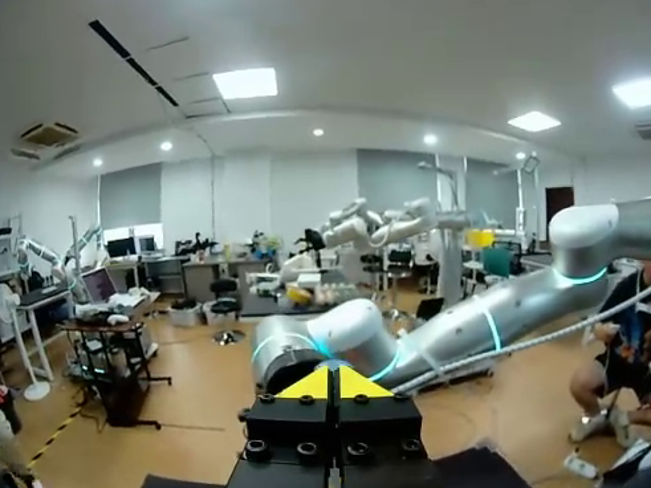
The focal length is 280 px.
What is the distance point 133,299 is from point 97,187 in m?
4.771

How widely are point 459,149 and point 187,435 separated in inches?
224.34

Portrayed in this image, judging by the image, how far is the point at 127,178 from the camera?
14.838ft

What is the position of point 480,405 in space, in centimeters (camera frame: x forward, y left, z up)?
(143.5, -103.1, -105.4)

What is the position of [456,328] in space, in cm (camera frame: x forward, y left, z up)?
(36.5, -19.1, -12.0)

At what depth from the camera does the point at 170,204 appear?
4694 millimetres

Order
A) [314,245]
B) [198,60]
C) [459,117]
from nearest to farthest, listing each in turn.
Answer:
[314,245]
[198,60]
[459,117]

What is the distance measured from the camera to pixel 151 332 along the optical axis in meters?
2.826

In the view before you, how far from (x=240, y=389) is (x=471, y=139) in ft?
15.692

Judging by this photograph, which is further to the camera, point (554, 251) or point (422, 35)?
point (422, 35)

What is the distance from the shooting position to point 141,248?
14.941 ft

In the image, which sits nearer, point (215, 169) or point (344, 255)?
point (344, 255)

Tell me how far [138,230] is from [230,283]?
3.117m

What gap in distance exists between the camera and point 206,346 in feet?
8.427

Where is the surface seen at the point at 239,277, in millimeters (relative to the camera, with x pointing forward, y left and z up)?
(3649, 1159, -445)

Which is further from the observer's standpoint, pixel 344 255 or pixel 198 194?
pixel 198 194

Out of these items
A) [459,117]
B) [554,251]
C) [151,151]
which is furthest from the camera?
[151,151]

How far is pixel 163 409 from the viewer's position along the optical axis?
147.3 cm

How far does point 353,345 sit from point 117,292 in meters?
2.006

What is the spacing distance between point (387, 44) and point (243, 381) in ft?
9.792

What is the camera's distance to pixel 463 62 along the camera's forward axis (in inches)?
78.96

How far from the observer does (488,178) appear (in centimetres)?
548.4

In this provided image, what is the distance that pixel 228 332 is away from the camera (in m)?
2.874
